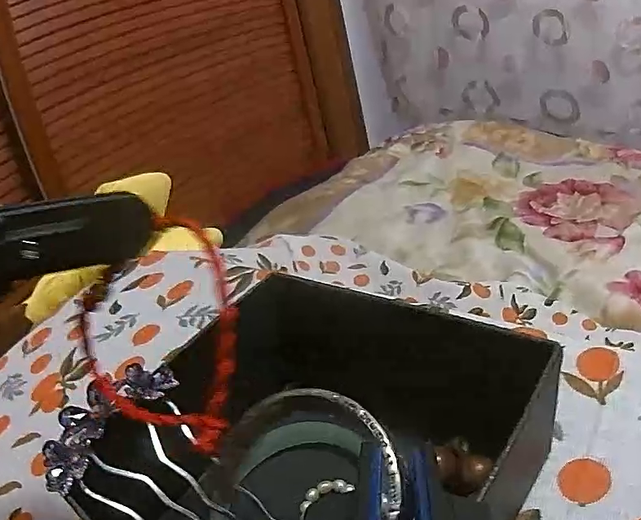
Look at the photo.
**Question:** Is the black box seen at 438,350 or is the spot at 518,266 the farther one from the camera? Reply in plain English.
**Answer:** That's the spot at 518,266.

**Question:** Check: the spot at 621,412 nearer than 10 centimetres to camera?
**Answer:** no

**Question:** For my depth test, please say which of the spot at 568,291 and the spot at 630,485 is the farther object. Reply in plain English.
**Answer:** The spot at 568,291 is further away.

**Question:** So is the spot at 434,113 further from the camera than 300 centimetres, would you say?
**Answer:** no

